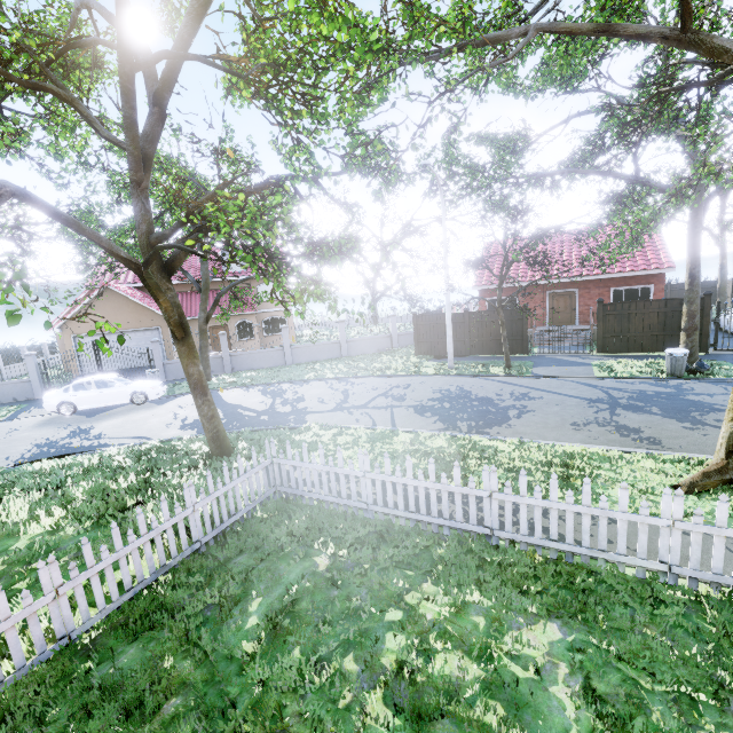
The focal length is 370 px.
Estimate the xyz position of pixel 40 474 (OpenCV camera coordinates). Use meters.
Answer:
(-8.39, 2.79, 9.44)

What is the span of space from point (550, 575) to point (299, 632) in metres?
3.08

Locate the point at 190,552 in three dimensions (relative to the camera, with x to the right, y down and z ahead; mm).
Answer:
(-2620, 2773, 5461)

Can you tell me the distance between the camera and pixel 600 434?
898cm

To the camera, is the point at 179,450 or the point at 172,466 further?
the point at 179,450

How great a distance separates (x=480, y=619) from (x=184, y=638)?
3294mm

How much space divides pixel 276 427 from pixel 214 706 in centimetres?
846

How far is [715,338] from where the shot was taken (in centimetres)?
1553

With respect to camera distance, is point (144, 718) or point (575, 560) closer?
point (144, 718)

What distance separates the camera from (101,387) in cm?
1656

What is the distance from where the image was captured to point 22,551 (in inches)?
229

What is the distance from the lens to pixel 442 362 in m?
19.5

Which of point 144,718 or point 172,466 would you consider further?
point 172,466

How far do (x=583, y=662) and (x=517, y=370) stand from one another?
1403cm

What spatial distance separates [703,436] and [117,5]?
14.1m

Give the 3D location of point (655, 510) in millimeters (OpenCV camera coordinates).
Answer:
(4549, 2261, 5766)

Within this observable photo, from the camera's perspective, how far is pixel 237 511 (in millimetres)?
6844

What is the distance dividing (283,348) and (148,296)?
526 inches

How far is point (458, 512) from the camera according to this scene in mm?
5438

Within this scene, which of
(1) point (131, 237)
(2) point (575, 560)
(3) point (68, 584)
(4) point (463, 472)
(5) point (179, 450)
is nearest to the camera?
(3) point (68, 584)

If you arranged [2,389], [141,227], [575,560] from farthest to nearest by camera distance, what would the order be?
[2,389] → [141,227] → [575,560]

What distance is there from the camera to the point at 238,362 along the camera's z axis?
2266 centimetres

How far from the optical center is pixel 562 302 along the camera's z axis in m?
22.7
